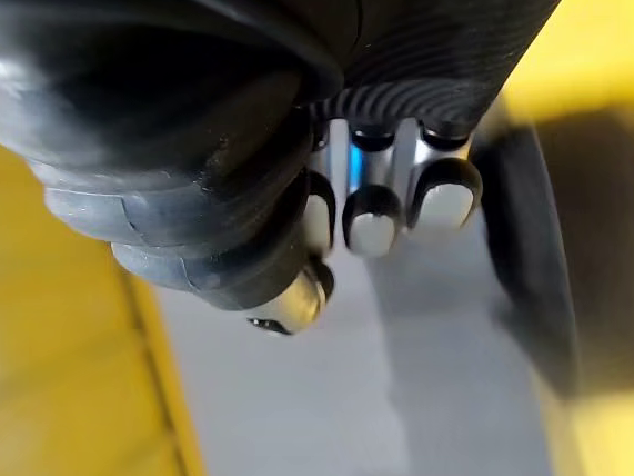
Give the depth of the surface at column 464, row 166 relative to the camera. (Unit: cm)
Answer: ~10.8 centimeters
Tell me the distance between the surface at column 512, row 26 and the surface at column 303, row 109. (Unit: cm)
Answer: ~4.6 centimeters
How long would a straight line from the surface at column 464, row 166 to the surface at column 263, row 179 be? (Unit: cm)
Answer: ~7.4 centimeters
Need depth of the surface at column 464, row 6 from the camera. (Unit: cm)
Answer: ~6.6 centimeters
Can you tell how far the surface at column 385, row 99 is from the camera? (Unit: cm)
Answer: ~8.7 centimeters
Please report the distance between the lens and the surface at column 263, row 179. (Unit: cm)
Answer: ~6.3 centimeters
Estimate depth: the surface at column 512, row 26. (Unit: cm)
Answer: ~7.1 centimeters
